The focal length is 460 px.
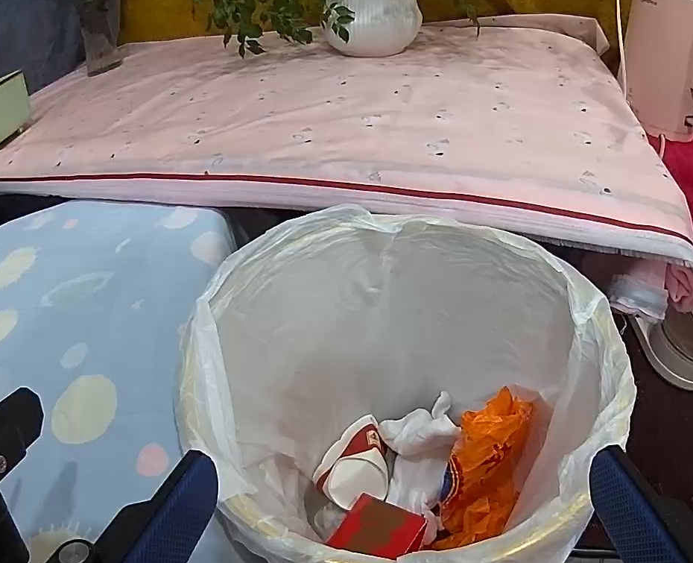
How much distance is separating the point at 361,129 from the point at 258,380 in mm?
252

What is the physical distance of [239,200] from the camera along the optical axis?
0.39 m

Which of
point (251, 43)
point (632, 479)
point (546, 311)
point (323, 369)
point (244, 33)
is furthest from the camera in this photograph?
point (251, 43)

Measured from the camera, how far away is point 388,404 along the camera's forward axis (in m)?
0.43

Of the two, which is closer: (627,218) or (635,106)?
(627,218)

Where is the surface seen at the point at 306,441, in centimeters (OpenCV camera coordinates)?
(-3.6, 13.6, 38.0)

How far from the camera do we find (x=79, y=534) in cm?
18.1

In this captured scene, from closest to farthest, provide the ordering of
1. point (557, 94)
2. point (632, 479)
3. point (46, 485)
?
point (632, 479)
point (46, 485)
point (557, 94)

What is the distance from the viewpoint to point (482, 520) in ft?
0.96

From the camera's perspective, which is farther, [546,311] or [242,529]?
[546,311]

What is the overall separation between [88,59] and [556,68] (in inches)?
42.54

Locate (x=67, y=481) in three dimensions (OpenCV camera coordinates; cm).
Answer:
(-15.9, 10.4, 20.5)

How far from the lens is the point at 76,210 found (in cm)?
44.6

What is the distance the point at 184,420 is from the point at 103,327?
130 millimetres

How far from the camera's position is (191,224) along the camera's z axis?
0.39m

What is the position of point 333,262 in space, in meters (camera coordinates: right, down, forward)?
(-0.010, -0.014, 0.340)

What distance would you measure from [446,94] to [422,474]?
1.359ft

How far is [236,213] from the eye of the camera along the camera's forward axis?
1.339ft

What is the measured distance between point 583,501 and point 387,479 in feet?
0.72

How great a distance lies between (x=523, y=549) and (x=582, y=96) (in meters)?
0.56

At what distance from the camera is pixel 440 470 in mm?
352

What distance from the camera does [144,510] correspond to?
77 mm

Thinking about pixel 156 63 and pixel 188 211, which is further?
pixel 156 63
